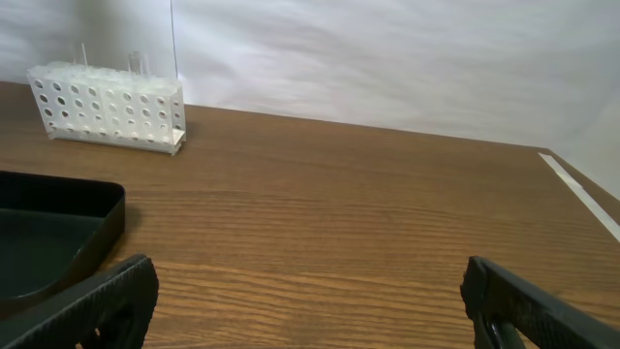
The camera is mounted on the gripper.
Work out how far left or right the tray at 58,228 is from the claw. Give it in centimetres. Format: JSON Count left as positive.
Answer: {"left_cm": 25.1}
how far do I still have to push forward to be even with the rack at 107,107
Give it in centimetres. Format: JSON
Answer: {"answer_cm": 33.2}
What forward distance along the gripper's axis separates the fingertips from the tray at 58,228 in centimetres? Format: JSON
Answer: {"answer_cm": 17.3}
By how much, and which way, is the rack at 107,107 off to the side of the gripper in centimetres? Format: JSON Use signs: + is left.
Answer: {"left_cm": 27.2}
